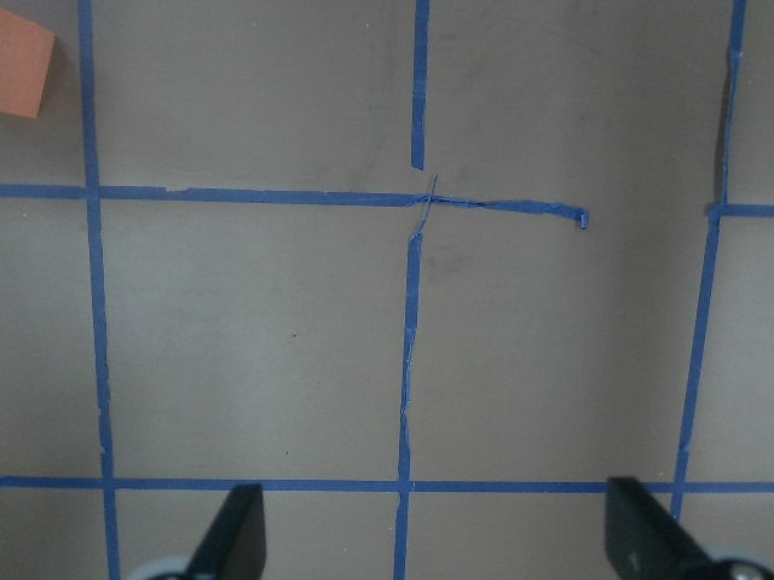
[request] teleop check: sideways distance from claw to the orange block in inches? Answer in a sentence.
[reply] The lateral move that lines the hand up with the orange block is 10.2 inches to the left.
[request] i need the depth for the orange block
(Unit: inches) Answer in a sentence.
[reply] The range from the camera to the orange block is 14.8 inches.
[request] Does pointing the jaws straight at the orange block require an upward or a downward shift in the gripper camera image? Answer in a sentence.
[reply] In this camera frame, the fingers aim at the orange block once they move up.
